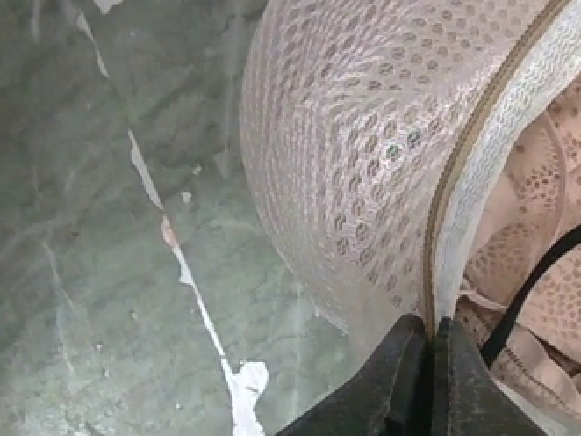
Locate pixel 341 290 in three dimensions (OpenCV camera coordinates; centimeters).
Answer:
(1.1, 1.5, 15.5)

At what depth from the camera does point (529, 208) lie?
7.54 inches

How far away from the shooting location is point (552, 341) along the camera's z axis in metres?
0.191

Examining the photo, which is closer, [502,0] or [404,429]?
[404,429]

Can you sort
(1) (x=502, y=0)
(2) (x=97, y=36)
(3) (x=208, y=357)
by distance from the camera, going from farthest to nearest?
(3) (x=208, y=357) → (2) (x=97, y=36) → (1) (x=502, y=0)

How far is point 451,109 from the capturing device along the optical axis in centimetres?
14.0

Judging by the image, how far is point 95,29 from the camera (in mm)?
234

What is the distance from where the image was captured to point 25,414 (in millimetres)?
243

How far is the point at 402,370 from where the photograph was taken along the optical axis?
109mm

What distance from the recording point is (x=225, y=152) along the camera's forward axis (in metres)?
0.248

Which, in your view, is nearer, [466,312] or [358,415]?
[358,415]

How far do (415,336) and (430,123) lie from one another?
0.041 m

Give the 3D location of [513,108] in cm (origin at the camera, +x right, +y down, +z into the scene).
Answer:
(4.1, -2.0, 13.5)

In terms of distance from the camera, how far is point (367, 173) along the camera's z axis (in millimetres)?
145

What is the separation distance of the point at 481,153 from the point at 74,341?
0.505ft

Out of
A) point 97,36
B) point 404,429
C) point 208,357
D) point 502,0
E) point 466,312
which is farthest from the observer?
point 208,357

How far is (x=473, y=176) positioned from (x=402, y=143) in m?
0.015

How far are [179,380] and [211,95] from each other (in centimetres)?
9.0

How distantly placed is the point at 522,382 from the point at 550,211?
4.5 cm

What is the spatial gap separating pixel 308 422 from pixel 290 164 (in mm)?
77

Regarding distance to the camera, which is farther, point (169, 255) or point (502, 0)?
point (169, 255)

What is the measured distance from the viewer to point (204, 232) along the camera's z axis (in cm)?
25.0

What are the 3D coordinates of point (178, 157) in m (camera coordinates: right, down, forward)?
(-0.032, -0.018, 0.245)
